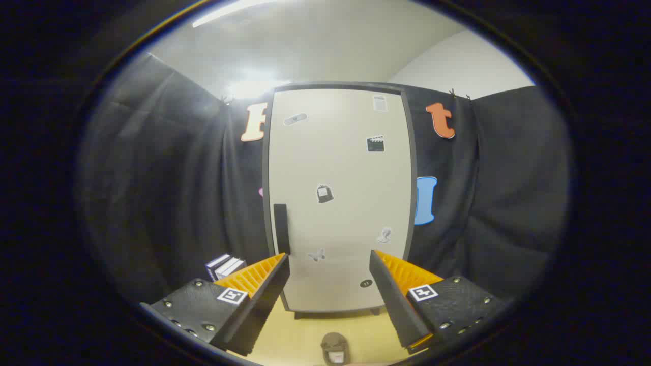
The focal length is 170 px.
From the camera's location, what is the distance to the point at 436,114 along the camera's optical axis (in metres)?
0.718

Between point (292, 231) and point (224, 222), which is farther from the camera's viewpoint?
point (224, 222)

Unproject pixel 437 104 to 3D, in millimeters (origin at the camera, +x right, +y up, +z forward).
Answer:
(640, 581, 709)

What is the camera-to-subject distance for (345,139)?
1.299 ft

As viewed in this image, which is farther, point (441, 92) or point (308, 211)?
point (441, 92)

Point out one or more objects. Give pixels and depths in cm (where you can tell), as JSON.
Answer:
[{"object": "shoe cabinet", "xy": [339, 198], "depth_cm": 40.4}, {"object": "booth wall", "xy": [167, 178]}]

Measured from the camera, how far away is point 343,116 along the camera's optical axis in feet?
1.290

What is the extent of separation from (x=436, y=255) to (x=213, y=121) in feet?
5.712

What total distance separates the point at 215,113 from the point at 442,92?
1.515 meters

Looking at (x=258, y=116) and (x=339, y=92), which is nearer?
(x=339, y=92)

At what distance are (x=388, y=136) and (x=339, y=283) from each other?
49.7 centimetres

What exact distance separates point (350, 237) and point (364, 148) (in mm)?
262

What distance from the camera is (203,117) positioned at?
0.709 metres

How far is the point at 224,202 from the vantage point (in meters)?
0.953

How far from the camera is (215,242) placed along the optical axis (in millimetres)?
847

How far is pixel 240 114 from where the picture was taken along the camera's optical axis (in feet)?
3.139

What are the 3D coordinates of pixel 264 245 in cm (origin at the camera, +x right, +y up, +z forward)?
(-42.5, -41.6, 96.3)

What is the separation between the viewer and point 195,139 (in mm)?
691
